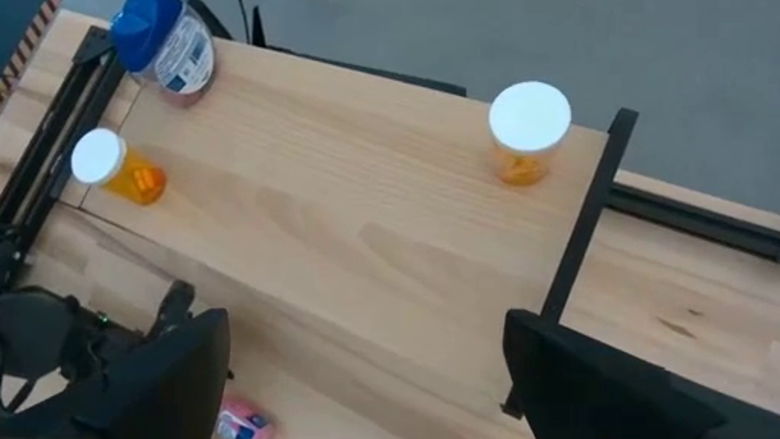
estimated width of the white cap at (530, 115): 4.4 cm.
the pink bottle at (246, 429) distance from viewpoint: 47.1 cm.
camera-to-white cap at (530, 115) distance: 28.9 cm.
